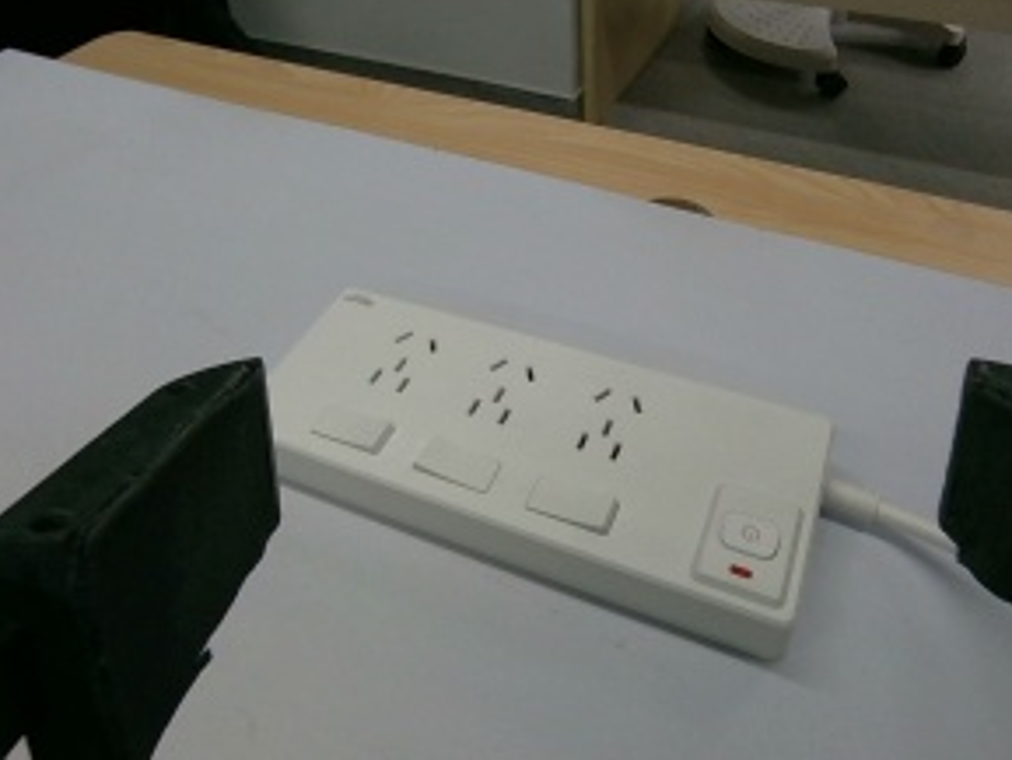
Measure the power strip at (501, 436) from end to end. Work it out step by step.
Actual size ≈ 20.9 cm
Opposite edges: (285, 360), (810, 546)
Apparent size = sqrt((810 - 285)^2 + (546 - 360)^2) = 557 px
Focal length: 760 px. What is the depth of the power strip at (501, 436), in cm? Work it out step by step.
Depth = focal length * actual size / apparent size = 760 * 20.9 / 557 = 28.5 cm
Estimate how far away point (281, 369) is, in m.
0.307
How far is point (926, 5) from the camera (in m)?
1.259
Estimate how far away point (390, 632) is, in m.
0.253
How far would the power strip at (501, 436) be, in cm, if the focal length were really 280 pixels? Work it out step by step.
Depth = focal length * actual size / apparent size = 280 * 20.9 / 557 = 10.5 cm
